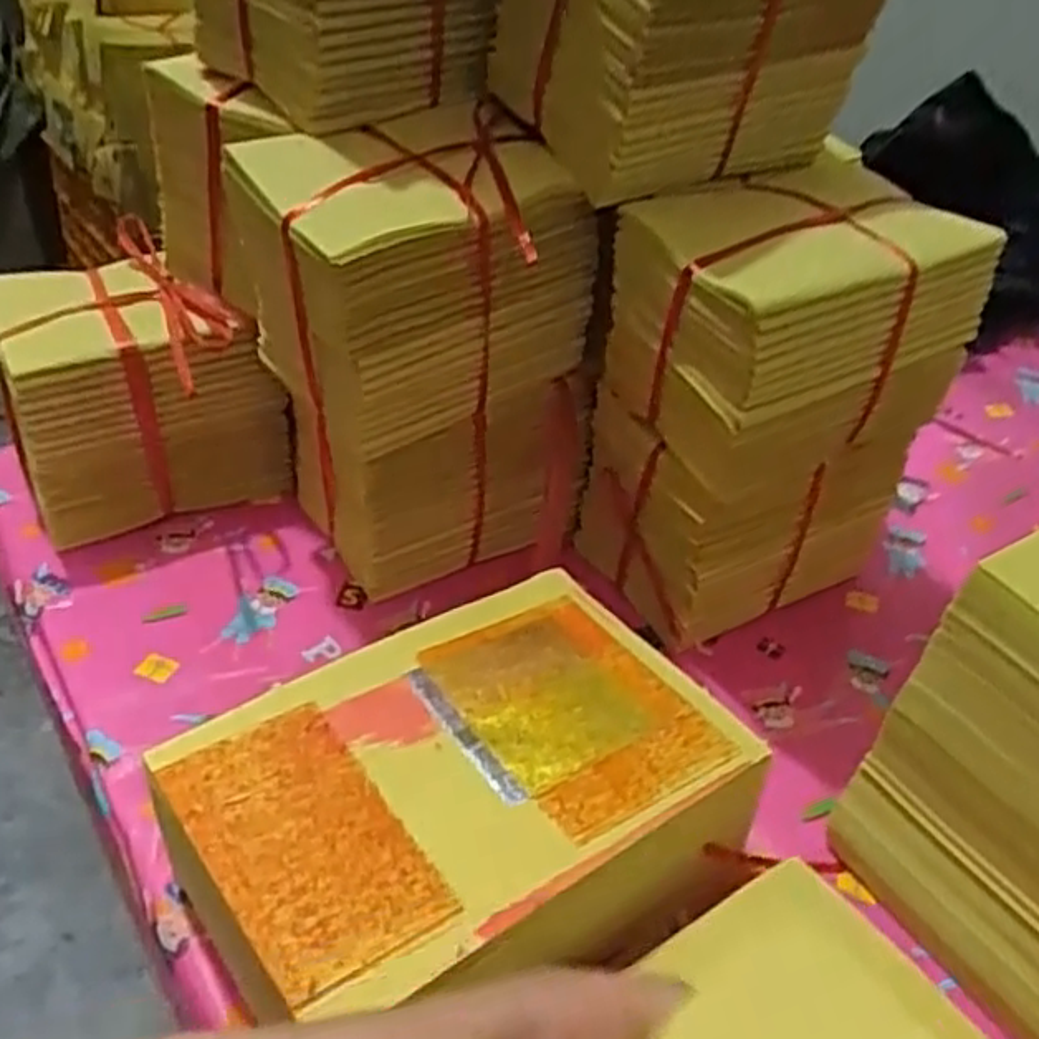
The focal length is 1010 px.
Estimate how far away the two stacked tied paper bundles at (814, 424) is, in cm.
59.9
